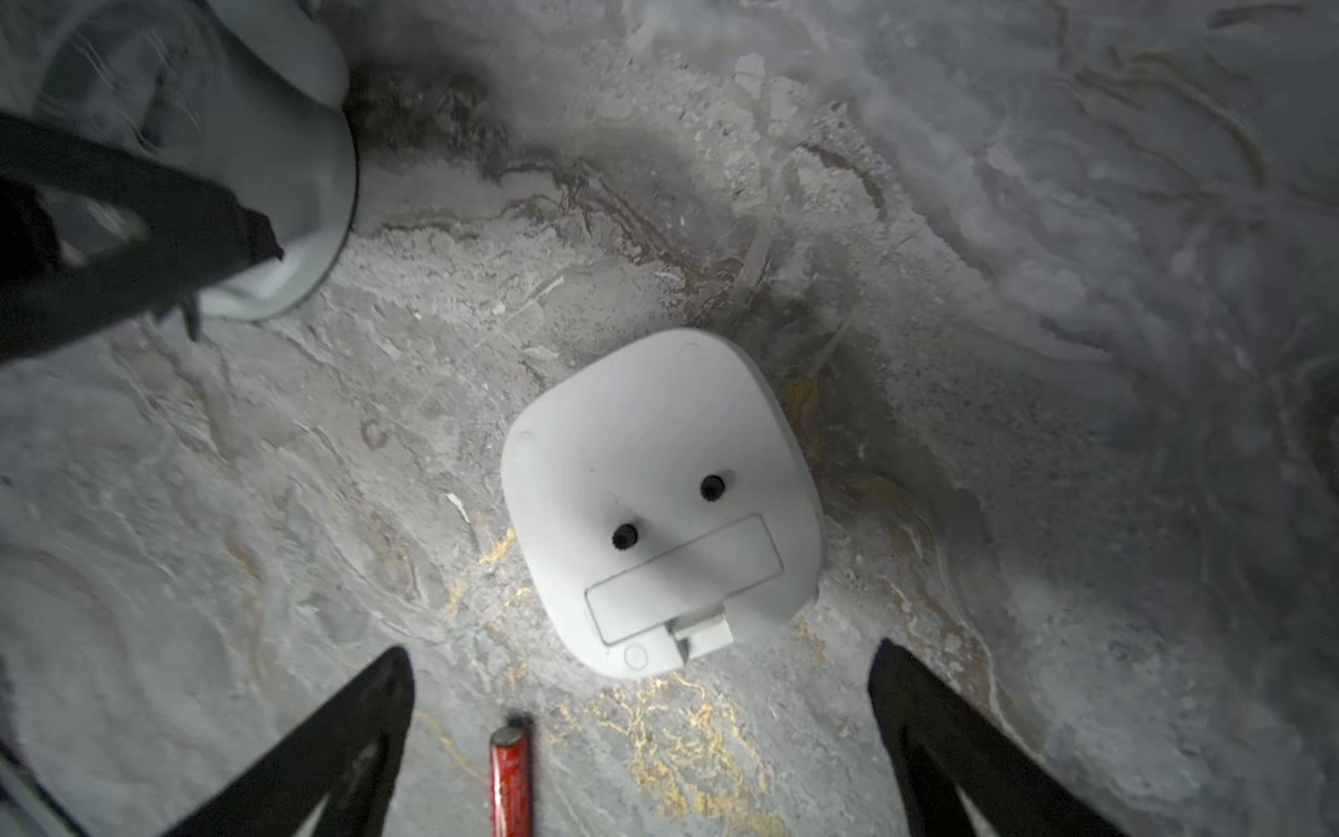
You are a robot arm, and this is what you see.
Does the white alarm at [655, 500] measure less than 0.2 m from side to side? Reply YES or NO.
=> YES
Which of the white alarm at [655, 500] or the red battery at [510, 776] is the shorter distance from the camera?
=> The closer one is the white alarm.
